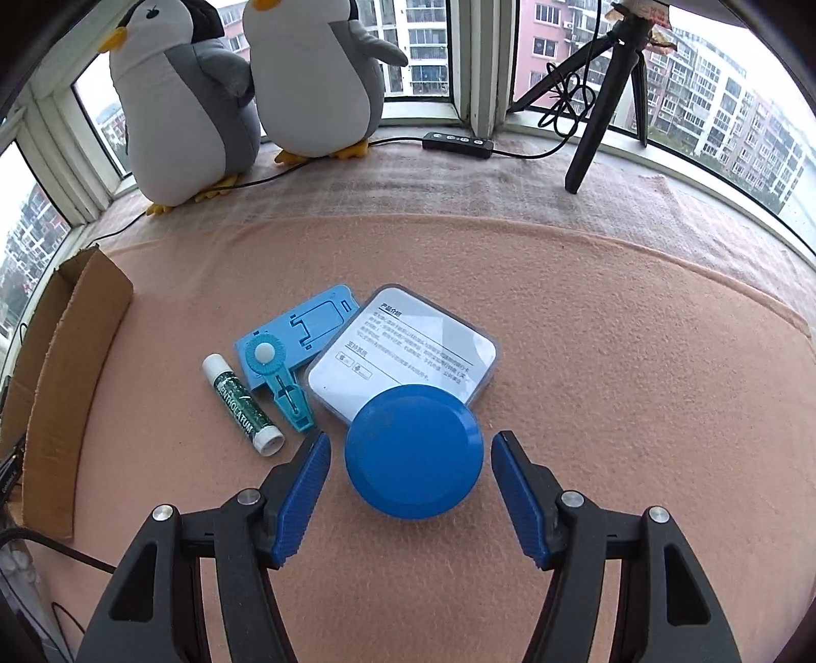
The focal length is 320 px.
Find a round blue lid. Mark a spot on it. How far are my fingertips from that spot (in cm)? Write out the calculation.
Where the fingertips would meet: at (412, 440), depth ≈ 12.9 cm
Round blue lid: at (414, 452), depth ≈ 10.5 cm
Forward = object depth − fingertip depth = 10.5 − 12.9 = -2.4 cm
Right of the fingertips ≈ 0.1 cm
Down from the fingertips ≈ -0.3 cm
Straight-line distance = √(forward² + right² + down²) = √((-2.4)² + 0.1² + (-0.3)²) = 2.4 cm
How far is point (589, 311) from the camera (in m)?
0.171
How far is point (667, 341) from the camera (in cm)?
15.7
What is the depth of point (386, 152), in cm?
26.7
